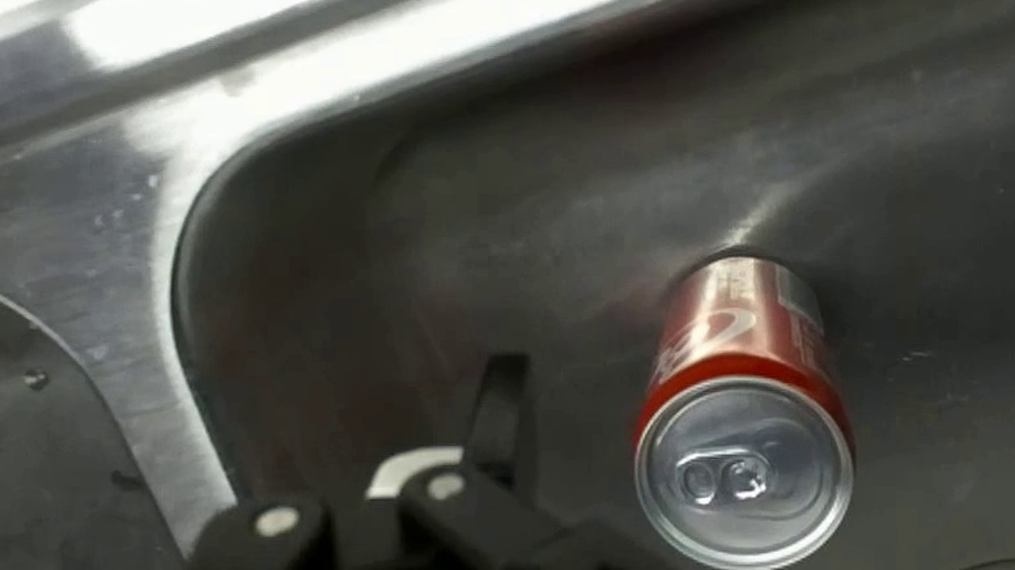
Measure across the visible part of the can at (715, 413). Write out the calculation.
True size ≈ 5.0 cm
Edges: (641, 413), (844, 413)
Size in pixels = 844 - 641 = 203 px
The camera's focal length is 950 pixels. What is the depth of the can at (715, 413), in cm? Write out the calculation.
Depth = focal length · true size / size in pixels = 950 · 5.0 / 203 = 23.4 cm
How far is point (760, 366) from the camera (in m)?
0.238
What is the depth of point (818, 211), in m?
0.320
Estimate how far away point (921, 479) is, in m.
0.344
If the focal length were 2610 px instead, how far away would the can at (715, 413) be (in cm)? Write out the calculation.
Depth = focal length · true size / size in pixels = 2610 · 5.0 / 203 = 64.3 cm
